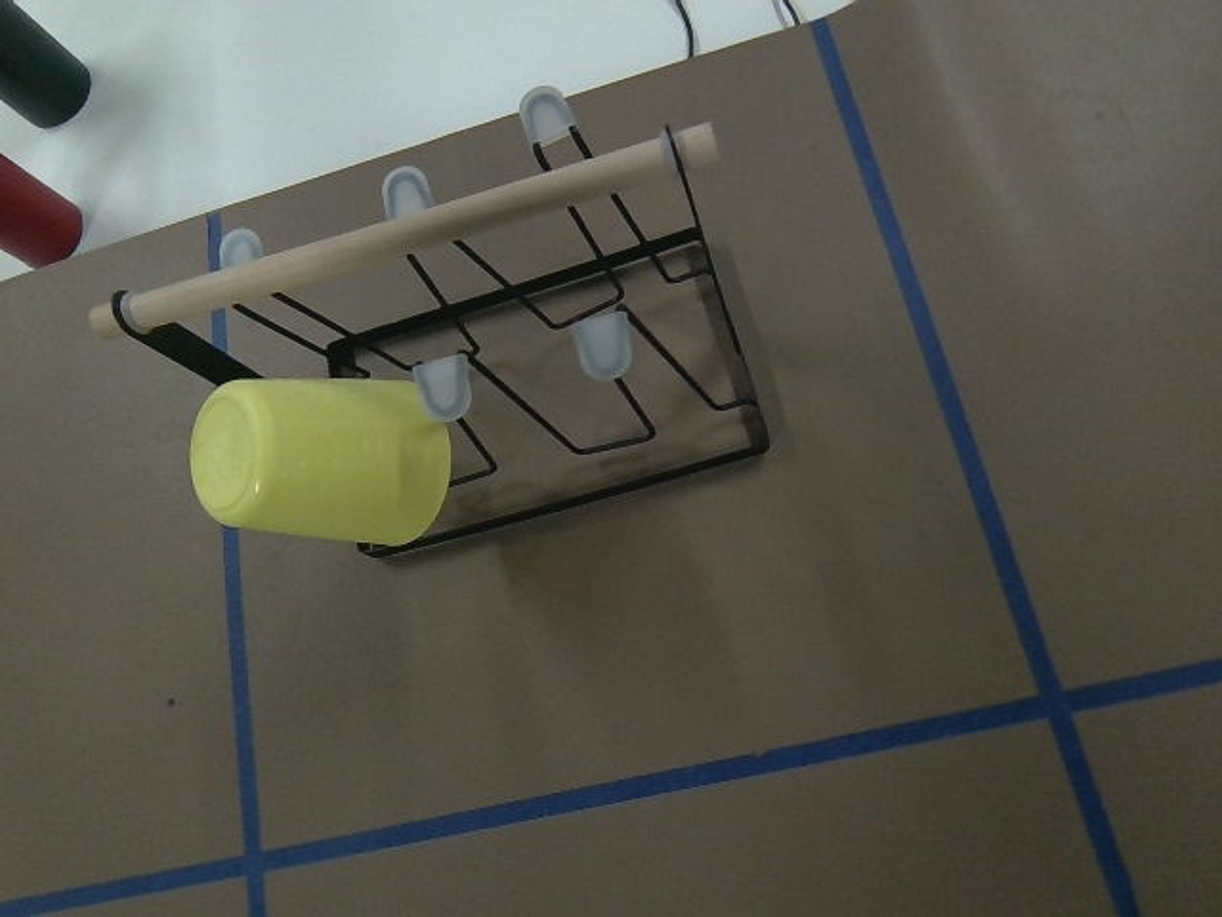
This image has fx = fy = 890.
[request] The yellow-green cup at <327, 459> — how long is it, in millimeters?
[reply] 101 mm
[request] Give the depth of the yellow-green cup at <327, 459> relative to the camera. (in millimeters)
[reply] 344 mm
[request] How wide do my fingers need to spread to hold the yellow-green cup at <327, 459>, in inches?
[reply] 2.5 in
